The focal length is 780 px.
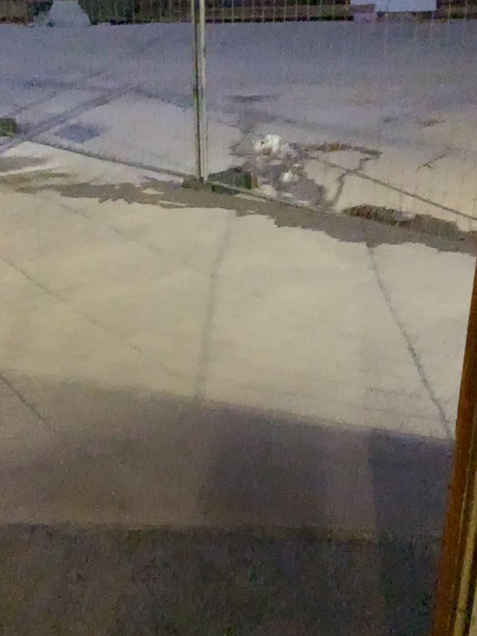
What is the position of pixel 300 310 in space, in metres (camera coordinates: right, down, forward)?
(0.32, -0.04, 3.93)

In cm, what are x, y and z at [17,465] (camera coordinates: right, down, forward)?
(-74, 49, 260)

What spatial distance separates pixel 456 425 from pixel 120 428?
1897 mm

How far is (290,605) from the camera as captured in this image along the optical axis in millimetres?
1951

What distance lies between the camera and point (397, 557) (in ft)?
6.96

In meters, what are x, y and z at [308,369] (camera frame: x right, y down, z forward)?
(0.30, 0.22, 3.28)

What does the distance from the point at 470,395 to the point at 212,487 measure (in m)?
1.52

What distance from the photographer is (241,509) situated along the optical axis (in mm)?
2346

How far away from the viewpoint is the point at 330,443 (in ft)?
8.87

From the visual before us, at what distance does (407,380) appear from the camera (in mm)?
3151

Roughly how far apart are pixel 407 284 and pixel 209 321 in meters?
1.14

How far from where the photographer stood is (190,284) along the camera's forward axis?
436cm

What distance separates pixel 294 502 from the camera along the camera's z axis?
7.79ft

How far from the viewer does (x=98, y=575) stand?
2.07 meters

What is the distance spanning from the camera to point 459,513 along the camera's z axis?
1.08m

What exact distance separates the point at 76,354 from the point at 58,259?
153 centimetres
